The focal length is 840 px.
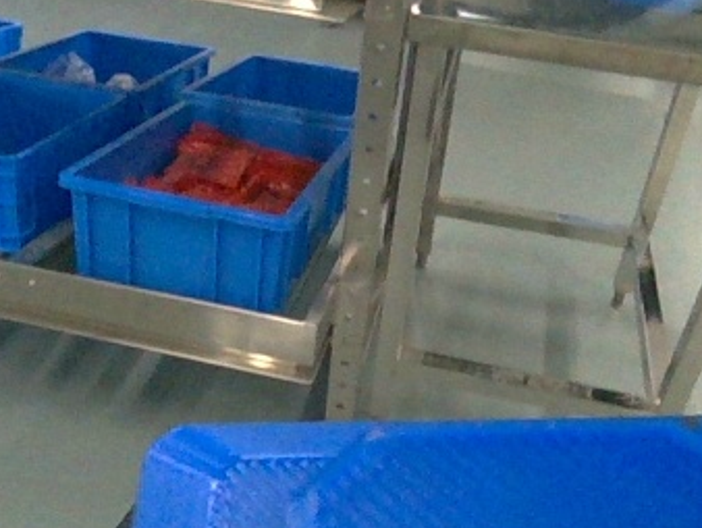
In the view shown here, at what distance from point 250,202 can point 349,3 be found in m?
0.502

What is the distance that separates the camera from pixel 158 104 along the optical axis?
5.743 ft

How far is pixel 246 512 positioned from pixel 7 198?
130.0cm

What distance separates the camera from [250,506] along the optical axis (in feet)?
0.260

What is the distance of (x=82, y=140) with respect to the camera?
4.727 feet

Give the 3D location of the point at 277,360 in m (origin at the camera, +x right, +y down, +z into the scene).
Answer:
(-0.109, 0.142, 1.227)

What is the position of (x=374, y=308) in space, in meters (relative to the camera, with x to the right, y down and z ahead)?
(0.038, 0.074, 1.375)

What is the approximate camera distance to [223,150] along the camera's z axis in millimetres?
1545

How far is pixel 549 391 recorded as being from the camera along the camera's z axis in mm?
1383

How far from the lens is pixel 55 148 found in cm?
135.0

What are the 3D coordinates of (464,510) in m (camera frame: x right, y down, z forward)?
(0.010, 0.022, 0.075)

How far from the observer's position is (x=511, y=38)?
107.5 centimetres

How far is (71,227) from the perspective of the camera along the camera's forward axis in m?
1.385

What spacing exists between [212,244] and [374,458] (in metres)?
1.123

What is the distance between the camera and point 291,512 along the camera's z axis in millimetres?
76

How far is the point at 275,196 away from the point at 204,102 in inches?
10.41
